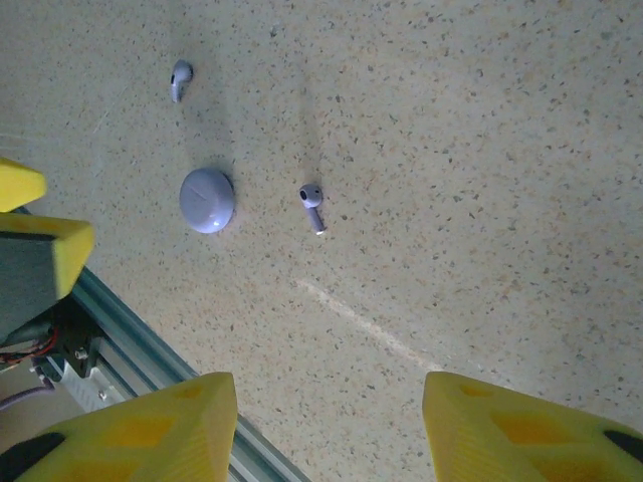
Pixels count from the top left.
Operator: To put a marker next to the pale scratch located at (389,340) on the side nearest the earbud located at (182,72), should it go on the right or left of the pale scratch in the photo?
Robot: left
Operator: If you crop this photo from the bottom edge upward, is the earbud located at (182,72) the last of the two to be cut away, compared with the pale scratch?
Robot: yes
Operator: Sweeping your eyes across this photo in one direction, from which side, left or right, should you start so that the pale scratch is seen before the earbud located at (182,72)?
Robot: right
